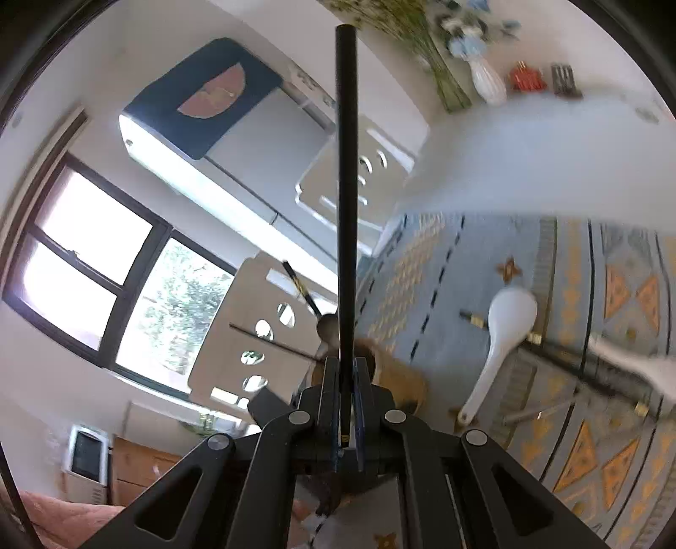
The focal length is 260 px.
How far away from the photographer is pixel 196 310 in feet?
5.173

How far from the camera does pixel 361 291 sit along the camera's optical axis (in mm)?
476

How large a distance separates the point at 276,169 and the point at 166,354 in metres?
1.430

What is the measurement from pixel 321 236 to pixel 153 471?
1.765 meters

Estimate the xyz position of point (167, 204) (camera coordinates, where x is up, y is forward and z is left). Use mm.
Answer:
(557, 1199, 1003)

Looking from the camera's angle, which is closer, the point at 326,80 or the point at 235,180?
the point at 326,80

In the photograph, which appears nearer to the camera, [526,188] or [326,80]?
[526,188]

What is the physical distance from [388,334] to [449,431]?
0.178 metres

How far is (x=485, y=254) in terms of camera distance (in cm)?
34.3

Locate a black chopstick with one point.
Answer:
[345, 190]

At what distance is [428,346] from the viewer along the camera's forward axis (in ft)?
1.122

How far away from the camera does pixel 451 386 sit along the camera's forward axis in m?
0.294

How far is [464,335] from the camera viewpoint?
1.025ft

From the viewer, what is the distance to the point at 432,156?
0.557 metres

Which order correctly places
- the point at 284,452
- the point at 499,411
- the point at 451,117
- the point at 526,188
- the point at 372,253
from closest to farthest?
the point at 284,452
the point at 499,411
the point at 526,188
the point at 372,253
the point at 451,117

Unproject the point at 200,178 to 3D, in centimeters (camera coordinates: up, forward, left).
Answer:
(46.3, 80.9, 53.0)

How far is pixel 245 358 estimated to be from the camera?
538 mm

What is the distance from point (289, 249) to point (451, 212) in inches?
34.55
